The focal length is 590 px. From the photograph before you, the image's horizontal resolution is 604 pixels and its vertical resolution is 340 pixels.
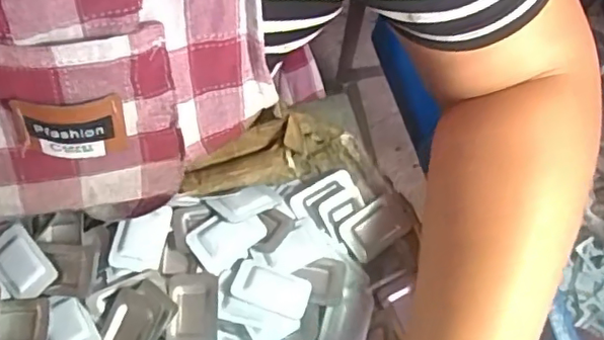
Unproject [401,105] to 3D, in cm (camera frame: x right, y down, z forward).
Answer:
(10.8, -7.0, 64.3)

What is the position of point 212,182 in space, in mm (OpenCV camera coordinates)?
(-50, 7, 333)

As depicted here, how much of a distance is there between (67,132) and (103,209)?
90mm

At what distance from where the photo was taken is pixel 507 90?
296 millimetres

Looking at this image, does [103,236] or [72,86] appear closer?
[72,86]

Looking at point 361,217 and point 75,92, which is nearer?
point 75,92

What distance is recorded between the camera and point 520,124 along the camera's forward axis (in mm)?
288

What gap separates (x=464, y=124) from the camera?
302mm

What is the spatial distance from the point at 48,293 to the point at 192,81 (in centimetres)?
14.2

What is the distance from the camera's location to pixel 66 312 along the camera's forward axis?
0.31m

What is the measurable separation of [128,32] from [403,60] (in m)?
0.45

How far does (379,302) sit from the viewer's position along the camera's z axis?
340 millimetres

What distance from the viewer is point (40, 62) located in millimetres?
221

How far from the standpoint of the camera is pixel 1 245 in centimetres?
31.9

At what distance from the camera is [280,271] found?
0.33 m

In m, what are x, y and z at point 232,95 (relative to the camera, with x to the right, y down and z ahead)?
(-0.033, -0.035, 0.282)

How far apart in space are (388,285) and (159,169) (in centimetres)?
14.7

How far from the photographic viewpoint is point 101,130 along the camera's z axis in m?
0.25

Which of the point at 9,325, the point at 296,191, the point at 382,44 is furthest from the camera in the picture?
the point at 382,44

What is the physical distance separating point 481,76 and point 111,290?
218mm

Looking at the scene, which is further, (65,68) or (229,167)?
(229,167)

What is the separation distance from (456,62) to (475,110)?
0.03 metres

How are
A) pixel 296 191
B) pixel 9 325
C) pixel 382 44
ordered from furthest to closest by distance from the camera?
pixel 382 44 > pixel 296 191 > pixel 9 325
